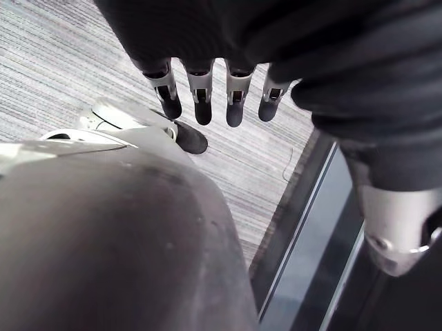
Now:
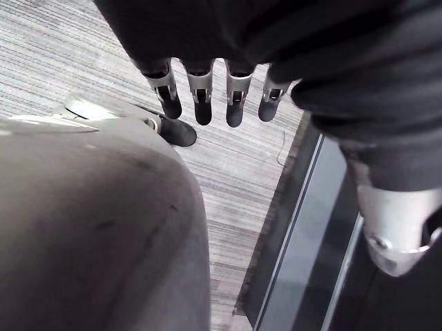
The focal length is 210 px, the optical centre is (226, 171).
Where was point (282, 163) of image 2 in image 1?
[287, 179]
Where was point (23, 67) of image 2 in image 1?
[45, 61]
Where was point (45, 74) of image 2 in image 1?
[67, 70]
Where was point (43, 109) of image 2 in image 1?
[61, 104]
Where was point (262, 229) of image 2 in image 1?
[261, 242]
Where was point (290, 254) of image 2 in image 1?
[289, 270]
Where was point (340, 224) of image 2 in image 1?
[339, 244]
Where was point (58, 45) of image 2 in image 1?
[82, 43]
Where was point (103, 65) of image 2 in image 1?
[125, 68]
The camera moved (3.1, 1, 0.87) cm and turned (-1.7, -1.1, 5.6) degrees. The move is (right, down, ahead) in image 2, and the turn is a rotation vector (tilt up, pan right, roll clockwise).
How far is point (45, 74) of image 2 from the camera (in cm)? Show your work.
Match in image 1: (67, 70)
Lens distortion: small
Corrected for the turn = (67, 70) rotated by (1.7, 1.1, -5.6) degrees = (62, 80)
Disparity in x = 62 - 45 = 17 px
Pixels from centre = 62 - 226 = -164 px
Depth = (focal length * move right - pixels from centre * move ahead) / disparity = (210 * 3.1 - (-164) * 0.87) / 17 = (651 - (-142.68)) / 17 = 793.68 / 17 = 46.7 cm
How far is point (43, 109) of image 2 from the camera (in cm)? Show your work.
Match in image 1: (61, 104)
Lens distortion: small
Corrected for the turn = (61, 104) rotated by (1.7, 1.1, -5.6) degrees = (60, 114)
Disparity in x = 60 - 43 = 17 px
Pixels from centre = 60 - 226 = -166 px
Depth = (focal length * move right - pixels from centre * move ahead) / disparity = (210 * 3.1 - (-166) * 0.87) / 17 = (651 - (-144.42)) / 17 = 795.42 / 17 = 46.8 cm
